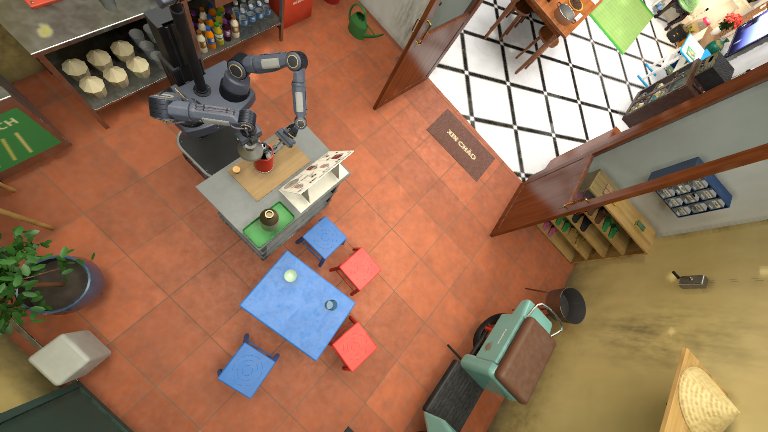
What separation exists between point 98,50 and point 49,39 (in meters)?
0.559

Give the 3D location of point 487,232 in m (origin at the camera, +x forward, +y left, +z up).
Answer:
(3.210, -1.098, -0.175)

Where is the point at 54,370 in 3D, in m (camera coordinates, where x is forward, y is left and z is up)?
(1.628, 1.773, -0.831)

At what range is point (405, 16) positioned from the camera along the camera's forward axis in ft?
10.395

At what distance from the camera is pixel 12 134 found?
5.725 feet

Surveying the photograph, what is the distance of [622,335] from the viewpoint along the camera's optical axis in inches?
95.36

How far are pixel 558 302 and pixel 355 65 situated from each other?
9.805 ft

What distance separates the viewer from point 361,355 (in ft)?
7.245

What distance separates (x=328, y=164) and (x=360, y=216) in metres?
1.033

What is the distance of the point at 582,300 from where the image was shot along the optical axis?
270.1 centimetres

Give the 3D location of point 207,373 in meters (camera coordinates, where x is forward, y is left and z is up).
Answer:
(2.080, 1.213, -1.082)

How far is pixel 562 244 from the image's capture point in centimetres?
351.7

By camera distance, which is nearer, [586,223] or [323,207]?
[323,207]

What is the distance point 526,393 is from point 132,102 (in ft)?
11.787

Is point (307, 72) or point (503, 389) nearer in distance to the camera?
point (503, 389)

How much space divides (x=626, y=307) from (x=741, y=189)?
120.1 cm

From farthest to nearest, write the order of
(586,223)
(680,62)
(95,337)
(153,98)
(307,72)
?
1. (680,62)
2. (586,223)
3. (307,72)
4. (95,337)
5. (153,98)

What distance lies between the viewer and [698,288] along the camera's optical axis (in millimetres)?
2262

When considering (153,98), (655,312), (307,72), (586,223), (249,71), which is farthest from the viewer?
(586,223)

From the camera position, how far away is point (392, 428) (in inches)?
94.38

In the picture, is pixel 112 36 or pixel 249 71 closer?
pixel 249 71

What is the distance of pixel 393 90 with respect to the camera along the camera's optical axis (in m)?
2.981

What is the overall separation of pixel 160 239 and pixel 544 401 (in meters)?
3.232
